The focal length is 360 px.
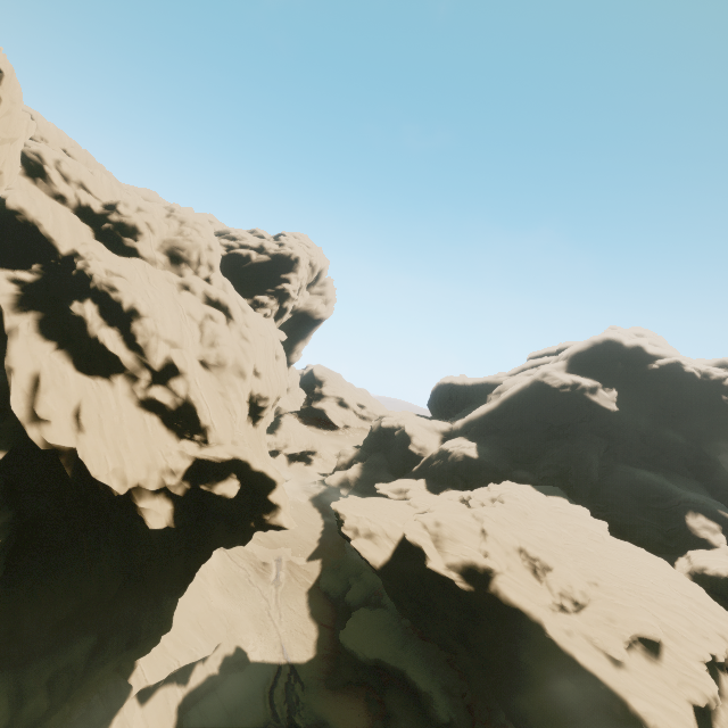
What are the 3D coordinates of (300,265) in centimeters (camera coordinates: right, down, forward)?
(-1062, -1656, 6125)

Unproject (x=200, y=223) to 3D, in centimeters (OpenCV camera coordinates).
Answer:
(-2029, -1746, 4525)

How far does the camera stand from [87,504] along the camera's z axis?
2520 centimetres

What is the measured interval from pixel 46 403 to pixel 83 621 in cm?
1494

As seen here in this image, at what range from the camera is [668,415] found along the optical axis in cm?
6231

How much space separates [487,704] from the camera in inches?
1201

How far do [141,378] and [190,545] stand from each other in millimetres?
13940

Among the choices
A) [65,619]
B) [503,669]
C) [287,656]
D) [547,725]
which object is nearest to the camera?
[65,619]

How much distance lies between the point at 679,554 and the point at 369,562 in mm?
39602

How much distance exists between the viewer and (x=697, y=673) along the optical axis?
87.7 ft

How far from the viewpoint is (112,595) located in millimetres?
24375

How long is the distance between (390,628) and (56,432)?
38.6 meters

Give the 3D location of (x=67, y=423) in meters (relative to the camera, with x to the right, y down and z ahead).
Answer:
(-19.89, 4.01, 24.44)

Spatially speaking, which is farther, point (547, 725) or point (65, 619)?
point (547, 725)

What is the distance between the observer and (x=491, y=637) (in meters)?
30.2

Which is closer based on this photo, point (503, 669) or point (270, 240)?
point (503, 669)

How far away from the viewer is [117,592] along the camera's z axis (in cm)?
2538

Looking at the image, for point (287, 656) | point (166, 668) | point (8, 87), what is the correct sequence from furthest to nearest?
point (287, 656) > point (166, 668) > point (8, 87)

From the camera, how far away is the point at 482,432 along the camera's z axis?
6769 centimetres

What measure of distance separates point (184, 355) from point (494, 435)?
5366cm

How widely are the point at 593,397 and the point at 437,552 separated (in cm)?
4263

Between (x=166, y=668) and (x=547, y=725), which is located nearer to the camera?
(x=547, y=725)

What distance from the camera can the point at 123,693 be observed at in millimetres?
27703
